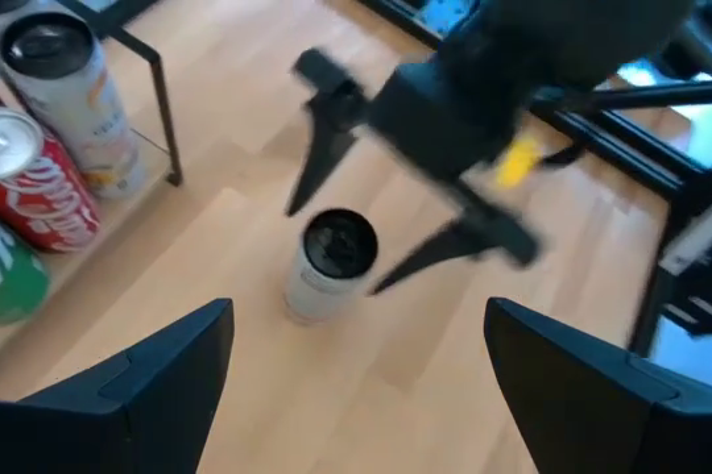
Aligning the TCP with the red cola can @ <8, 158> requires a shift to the left.
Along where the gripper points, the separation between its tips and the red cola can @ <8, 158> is 0.167 meters.
